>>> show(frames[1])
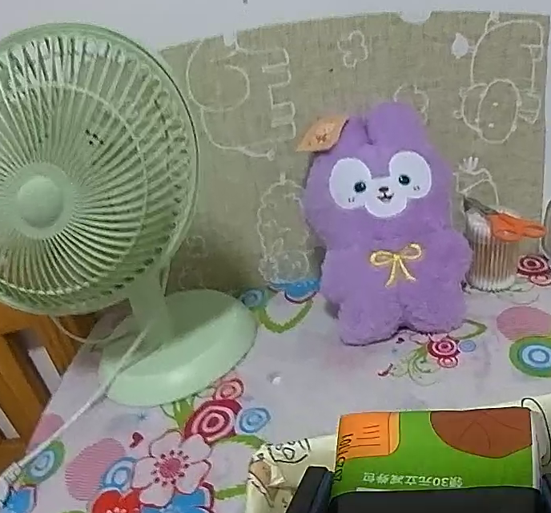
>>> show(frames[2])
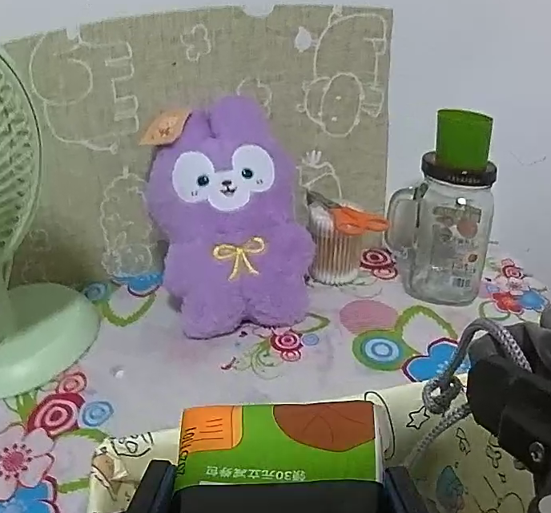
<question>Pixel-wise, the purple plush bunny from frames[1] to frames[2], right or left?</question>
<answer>left</answer>
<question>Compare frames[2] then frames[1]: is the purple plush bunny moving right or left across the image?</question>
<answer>right</answer>
